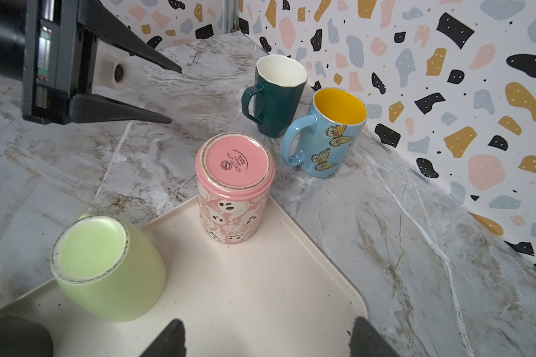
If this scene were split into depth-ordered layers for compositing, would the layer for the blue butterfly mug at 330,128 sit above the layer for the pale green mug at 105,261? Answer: No
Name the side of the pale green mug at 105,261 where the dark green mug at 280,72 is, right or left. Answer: Right
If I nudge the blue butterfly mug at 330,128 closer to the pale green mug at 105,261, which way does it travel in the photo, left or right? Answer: Left
